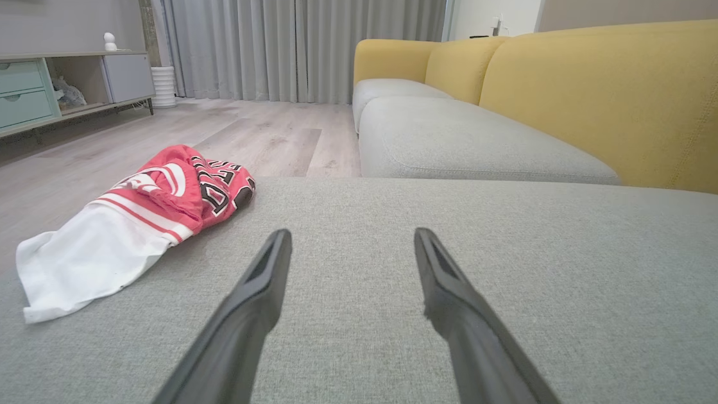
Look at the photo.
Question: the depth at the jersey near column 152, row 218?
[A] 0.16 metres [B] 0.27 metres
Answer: [B] 0.27 metres

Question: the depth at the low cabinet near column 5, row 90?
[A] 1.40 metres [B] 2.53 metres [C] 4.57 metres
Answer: [A] 1.40 metres

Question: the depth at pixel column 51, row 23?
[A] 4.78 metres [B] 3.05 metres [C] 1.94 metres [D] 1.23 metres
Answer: [C] 1.94 metres

